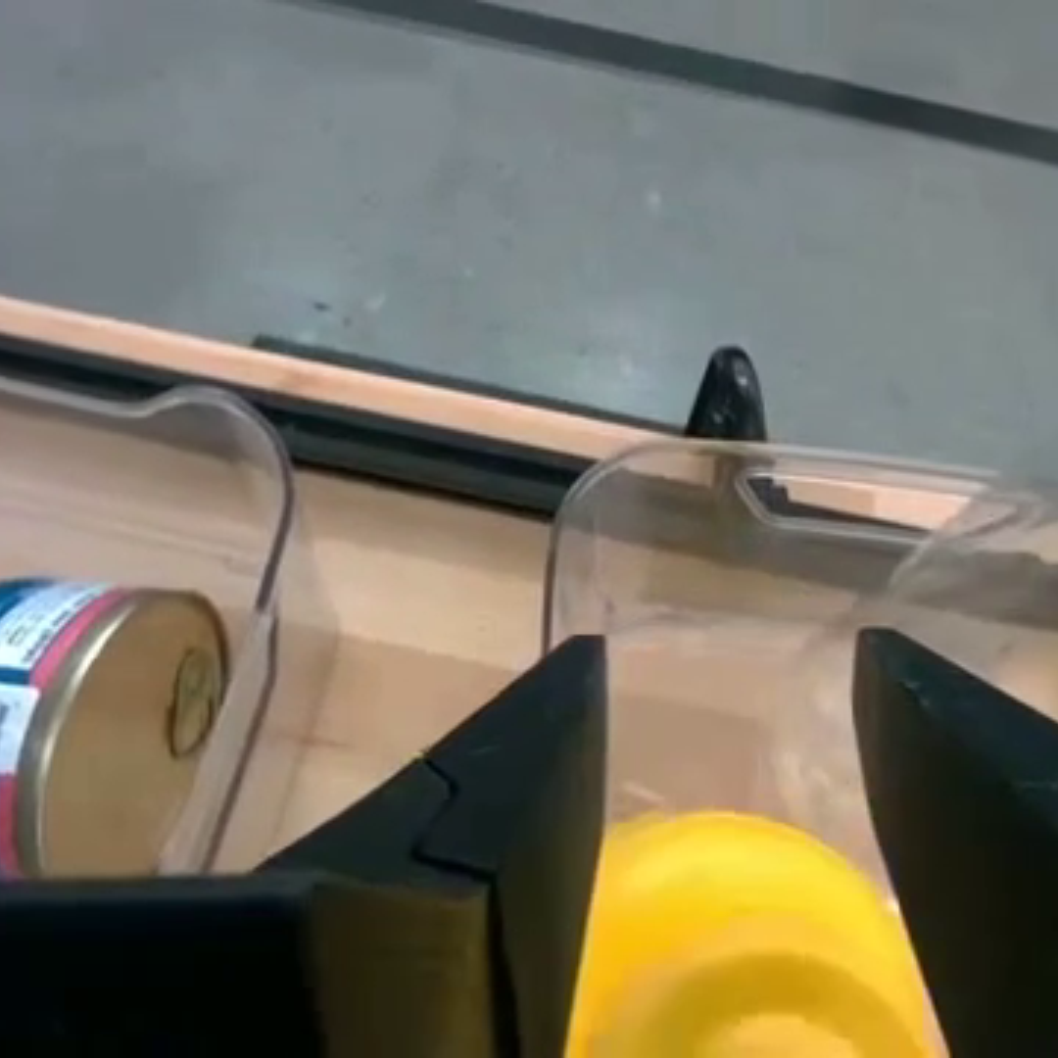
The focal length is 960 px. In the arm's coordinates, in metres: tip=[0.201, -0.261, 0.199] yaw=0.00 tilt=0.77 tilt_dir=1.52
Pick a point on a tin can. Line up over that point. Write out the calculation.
Tin can: pixel (54, 703)
Where the gripper would land: (658, 842)
Offset right in the picture: about -0.143 m
Offset up in the picture: about 0.021 m
Picture right, in the arm's axes = (cos(yaw), sin(yaw)) = (cos(0.00), sin(0.00)) = (1.000, 0.000)
Picture up, in the arm's axes = (-sin(yaw), cos(yaw)) = (0.000, 1.000)
Move = offset right * picture right + offset up * picture up = -0.143 * (1.000, 0.000) + 0.021 * (0.000, 1.000) = (-0.143, 0.021) m
Goal = tip + move = (0.201, -0.261) + (-0.143, 0.021) = (0.058, -0.240) m
Length of the move = sqrt((-0.143)^2 + 0.021^2) = 0.145 m
Lined up to begin with (within 0.02 m)? 0.145 >= 0.02, so no
